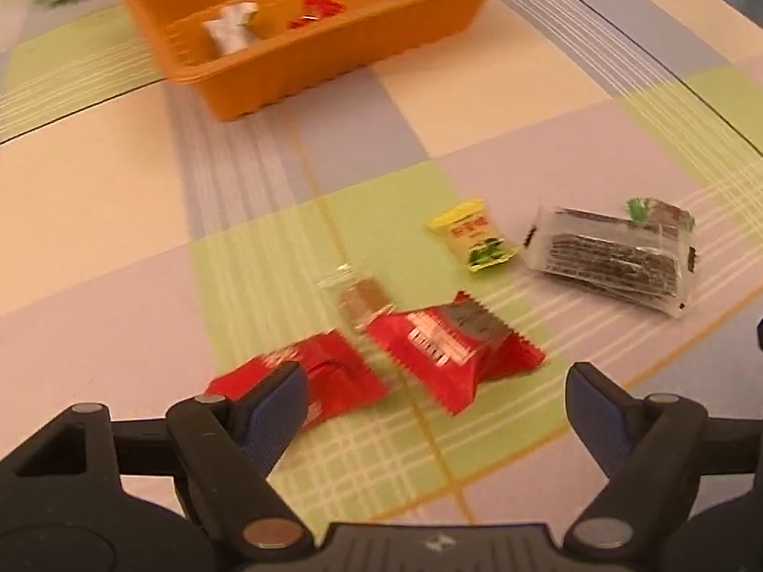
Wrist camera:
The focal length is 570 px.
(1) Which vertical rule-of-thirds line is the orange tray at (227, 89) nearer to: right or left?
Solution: left
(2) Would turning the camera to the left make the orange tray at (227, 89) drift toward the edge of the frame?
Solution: no
